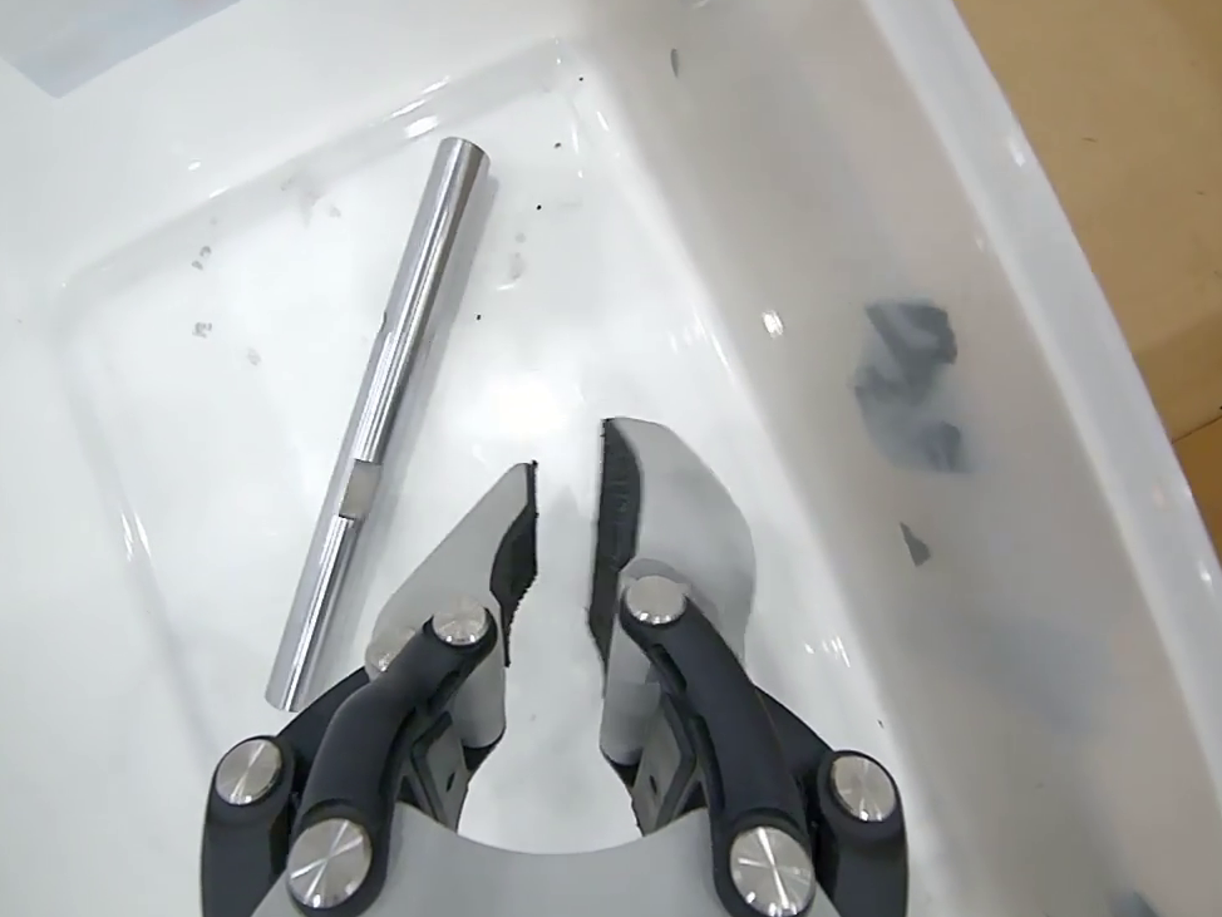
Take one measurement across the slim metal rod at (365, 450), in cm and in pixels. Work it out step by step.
Real span: about 16.1 cm
Endpoints: (281, 707), (467, 140)
Apparent span = sqrt((467 - 281)^2 + (707 - 140)^2) = 597 px
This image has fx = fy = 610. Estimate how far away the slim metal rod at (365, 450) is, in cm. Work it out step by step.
Distance from the camera = focal length * real span / apparent span = 610 * 16.1 / 597 = 16.5 cm
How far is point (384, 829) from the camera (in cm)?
6.2
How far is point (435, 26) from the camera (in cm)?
16.7
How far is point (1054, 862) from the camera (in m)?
0.104
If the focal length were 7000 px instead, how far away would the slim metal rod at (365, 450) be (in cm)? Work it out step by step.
Distance from the camera = focal length * real span / apparent span = 7000 * 16.1 / 597 = 188.8 cm
